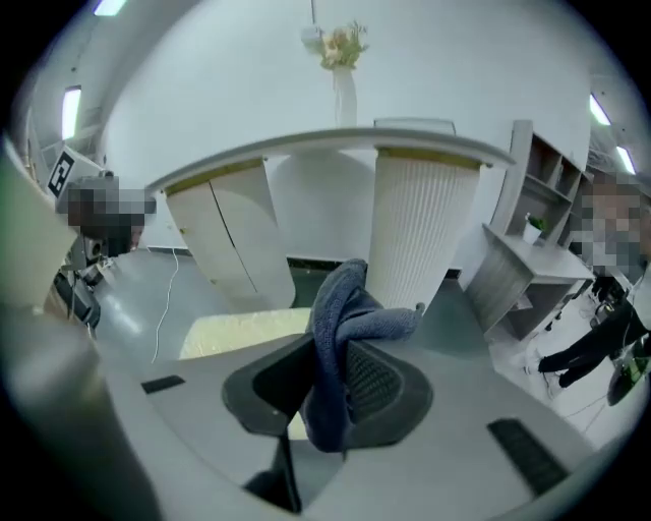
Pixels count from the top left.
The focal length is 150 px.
I'd like the distance from the camera to the seat at [245, 329].
Roughly 11.6 inches.

Need depth of the surface at [421, 151] from the camera.
The surface at [421, 151] sits about 9.0 inches away.

What's the depth to the ribbed white pillar at [422, 223]?
Approximately 12.5 inches.

What distance is there between the ribbed white pillar at [422, 223] and the seat at [245, 329]?
I'd say 18.2 inches.

The cloth at [341, 327] — depth?
Depth: 3.9 inches.

